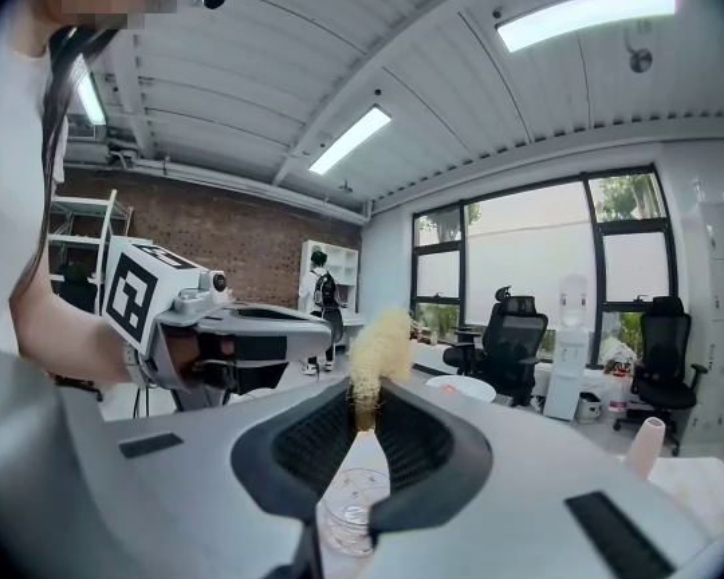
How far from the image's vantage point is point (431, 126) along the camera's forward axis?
171.9cm

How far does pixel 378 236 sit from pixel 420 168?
1483mm

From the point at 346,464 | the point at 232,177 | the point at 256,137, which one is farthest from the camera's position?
the point at 232,177

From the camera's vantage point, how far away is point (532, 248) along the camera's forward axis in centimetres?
197.0

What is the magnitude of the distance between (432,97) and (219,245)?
10.350 feet

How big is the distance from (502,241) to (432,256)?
3.682 feet

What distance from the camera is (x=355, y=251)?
12.372 ft

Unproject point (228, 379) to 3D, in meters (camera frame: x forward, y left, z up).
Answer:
(0.153, 0.117, -0.080)

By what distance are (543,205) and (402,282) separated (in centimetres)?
228.2

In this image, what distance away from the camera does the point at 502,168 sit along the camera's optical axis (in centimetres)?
191.6

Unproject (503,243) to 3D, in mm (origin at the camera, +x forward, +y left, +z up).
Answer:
(2270, -1843, 591)

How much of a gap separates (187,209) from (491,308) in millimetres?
4384

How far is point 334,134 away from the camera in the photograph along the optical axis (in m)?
1.945

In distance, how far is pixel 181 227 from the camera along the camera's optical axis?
219.4cm

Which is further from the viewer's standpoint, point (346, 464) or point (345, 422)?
point (346, 464)

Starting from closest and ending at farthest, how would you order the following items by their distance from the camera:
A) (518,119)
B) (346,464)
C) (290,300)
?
(346,464)
(518,119)
(290,300)

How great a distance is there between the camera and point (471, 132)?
5.521 feet

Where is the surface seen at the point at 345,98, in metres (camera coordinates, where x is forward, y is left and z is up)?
(1.272, 0.150, 1.563)

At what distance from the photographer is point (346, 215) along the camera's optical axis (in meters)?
3.534

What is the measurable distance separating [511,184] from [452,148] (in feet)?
2.978

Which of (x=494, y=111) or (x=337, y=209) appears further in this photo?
(x=337, y=209)

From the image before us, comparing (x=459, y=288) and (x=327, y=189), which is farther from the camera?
(x=327, y=189)

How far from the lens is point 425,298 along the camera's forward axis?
3.228m
